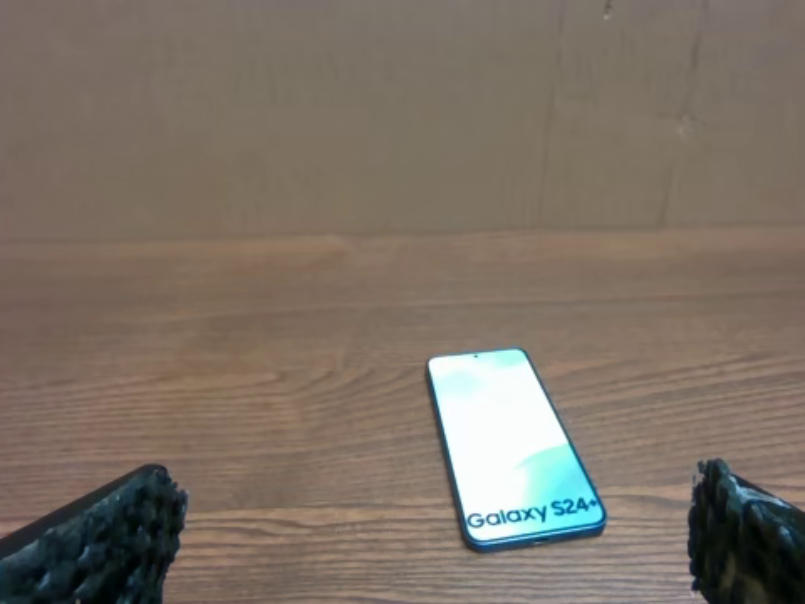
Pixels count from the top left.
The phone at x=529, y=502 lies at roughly 28.7 cm from the camera.
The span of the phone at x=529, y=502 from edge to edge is 7.3 cm.
